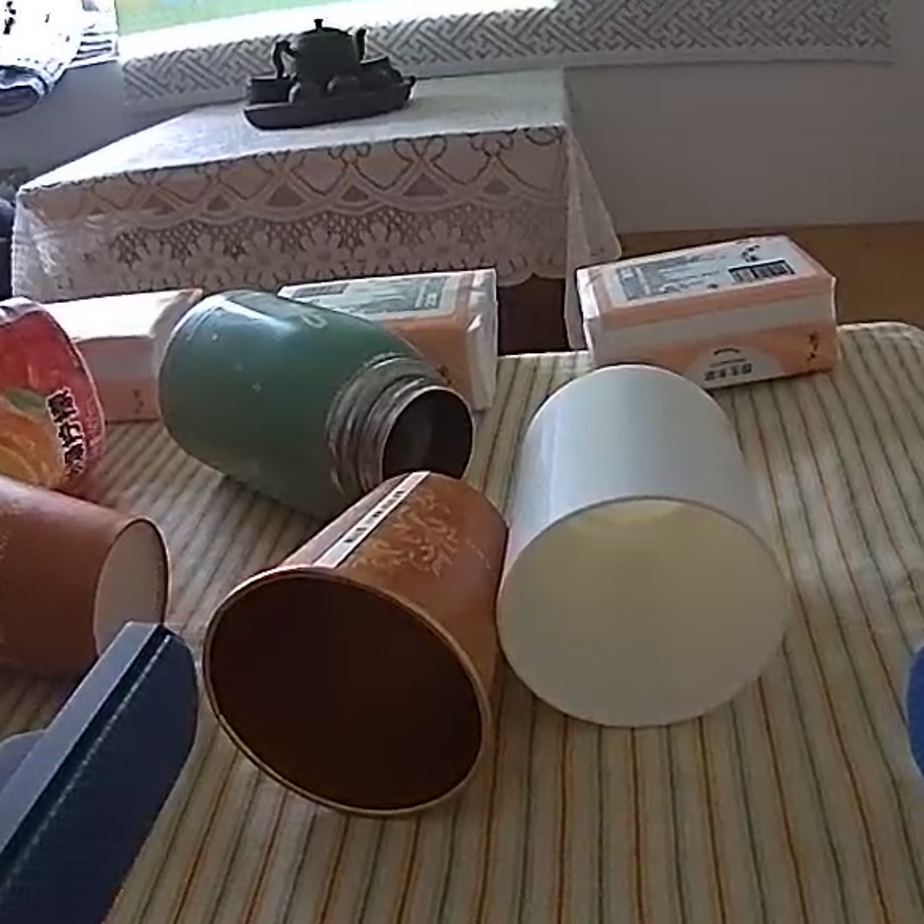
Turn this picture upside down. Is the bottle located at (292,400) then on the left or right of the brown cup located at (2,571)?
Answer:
Left.
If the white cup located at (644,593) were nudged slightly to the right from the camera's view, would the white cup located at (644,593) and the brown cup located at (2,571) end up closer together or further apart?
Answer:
Further apart.
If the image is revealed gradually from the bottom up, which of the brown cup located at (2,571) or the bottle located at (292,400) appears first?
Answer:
The brown cup.
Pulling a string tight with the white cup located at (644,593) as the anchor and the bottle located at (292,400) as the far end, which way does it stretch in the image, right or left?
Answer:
Left.
